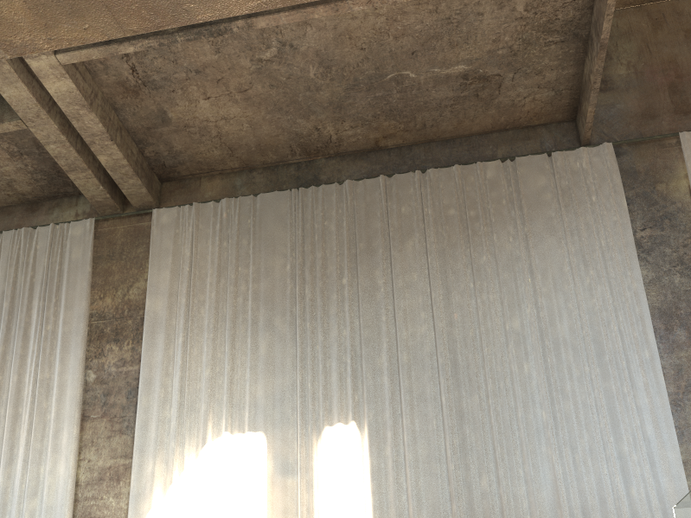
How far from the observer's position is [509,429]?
34.1ft

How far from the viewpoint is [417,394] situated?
10.9 meters

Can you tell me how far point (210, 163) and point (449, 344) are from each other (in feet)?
17.6

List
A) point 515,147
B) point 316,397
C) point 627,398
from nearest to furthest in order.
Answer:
1. point 627,398
2. point 316,397
3. point 515,147

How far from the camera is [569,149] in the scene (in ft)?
41.4

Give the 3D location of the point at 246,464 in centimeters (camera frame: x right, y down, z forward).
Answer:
(-145, 298, 1076)

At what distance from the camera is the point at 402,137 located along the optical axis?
13166 mm

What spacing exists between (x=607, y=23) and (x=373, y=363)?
18.1ft

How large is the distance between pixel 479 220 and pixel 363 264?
193 cm

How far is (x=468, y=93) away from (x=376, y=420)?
5308mm

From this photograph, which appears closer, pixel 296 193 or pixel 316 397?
pixel 316 397

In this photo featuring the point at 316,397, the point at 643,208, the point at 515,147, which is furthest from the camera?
the point at 515,147

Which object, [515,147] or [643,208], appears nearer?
[643,208]

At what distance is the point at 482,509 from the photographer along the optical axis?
9913 mm

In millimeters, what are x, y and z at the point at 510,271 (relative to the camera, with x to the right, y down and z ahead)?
(2486, 208, 11633)

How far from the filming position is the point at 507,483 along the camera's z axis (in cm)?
1002

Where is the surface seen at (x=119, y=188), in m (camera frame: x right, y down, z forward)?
(-3.84, -1.19, 13.09)

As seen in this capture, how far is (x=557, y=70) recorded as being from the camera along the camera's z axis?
12.1 metres

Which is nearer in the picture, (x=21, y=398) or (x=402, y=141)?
(x=21, y=398)

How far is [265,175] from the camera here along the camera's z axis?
13.6 m

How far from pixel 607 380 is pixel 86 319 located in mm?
8241

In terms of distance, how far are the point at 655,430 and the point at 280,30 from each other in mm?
7492

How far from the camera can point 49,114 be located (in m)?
11.6
